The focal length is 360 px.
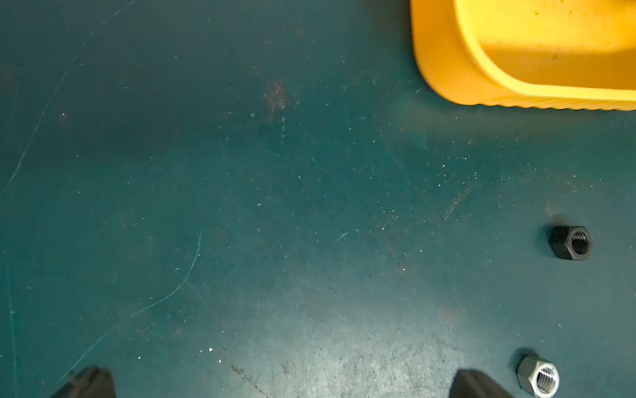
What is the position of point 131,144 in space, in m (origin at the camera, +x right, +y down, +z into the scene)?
(-0.115, -0.031, 0.210)

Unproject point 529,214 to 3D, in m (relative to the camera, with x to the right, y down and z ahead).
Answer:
(0.160, 0.010, 0.293)

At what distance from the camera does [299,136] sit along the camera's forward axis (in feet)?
0.792

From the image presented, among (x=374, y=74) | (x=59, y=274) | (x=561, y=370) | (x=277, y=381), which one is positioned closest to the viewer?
(x=59, y=274)

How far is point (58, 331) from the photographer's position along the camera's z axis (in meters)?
0.194

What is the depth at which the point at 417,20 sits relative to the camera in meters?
0.245

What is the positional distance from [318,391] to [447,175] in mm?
166

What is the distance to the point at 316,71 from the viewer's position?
0.809 ft

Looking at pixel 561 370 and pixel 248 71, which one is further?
pixel 561 370

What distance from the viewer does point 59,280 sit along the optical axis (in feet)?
0.641

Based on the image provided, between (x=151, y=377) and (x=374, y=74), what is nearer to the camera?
(x=151, y=377)

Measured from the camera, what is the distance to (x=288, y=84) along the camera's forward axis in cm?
24.1

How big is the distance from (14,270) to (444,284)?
10.80 inches

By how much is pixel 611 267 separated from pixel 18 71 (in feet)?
1.453

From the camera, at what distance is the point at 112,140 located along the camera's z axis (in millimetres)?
207

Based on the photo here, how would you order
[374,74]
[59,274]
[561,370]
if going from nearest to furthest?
[59,274] → [374,74] → [561,370]

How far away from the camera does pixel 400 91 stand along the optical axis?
0.264 metres

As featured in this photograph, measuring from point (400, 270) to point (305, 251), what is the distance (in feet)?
0.228

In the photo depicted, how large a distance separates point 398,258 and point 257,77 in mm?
151

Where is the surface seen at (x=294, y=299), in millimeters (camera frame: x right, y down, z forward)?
(-17, 61, 236)

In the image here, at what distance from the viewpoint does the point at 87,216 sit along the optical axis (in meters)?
0.201

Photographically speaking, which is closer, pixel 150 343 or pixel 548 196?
pixel 150 343

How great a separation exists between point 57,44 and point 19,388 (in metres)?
0.187
